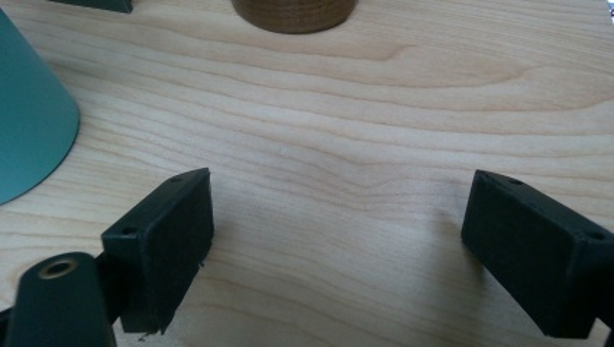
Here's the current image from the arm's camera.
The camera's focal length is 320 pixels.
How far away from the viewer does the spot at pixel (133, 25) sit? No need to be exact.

15 cm

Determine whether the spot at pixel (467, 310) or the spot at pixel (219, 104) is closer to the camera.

the spot at pixel (467, 310)

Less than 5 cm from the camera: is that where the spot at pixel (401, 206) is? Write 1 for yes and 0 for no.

0

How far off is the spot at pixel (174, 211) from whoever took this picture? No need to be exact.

7 cm

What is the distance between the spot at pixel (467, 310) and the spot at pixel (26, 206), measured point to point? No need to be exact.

15 cm

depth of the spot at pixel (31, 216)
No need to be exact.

11 cm

